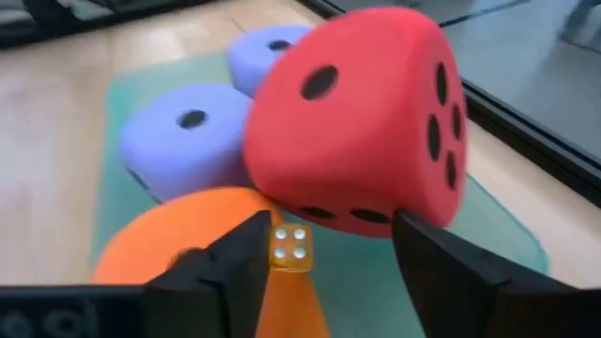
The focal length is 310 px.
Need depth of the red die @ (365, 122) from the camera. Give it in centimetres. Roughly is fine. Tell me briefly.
About 10 cm.
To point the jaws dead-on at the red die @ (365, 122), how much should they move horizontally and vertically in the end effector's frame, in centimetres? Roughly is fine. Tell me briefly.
Roughly 1 cm to the right and 4 cm up.
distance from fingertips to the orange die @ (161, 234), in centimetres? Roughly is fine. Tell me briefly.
The fingertips are 7 cm from the orange die @ (161, 234).
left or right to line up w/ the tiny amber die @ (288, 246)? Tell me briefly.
Looks like left.
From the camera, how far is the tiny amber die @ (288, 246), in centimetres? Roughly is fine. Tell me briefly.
Maybe 10 cm.
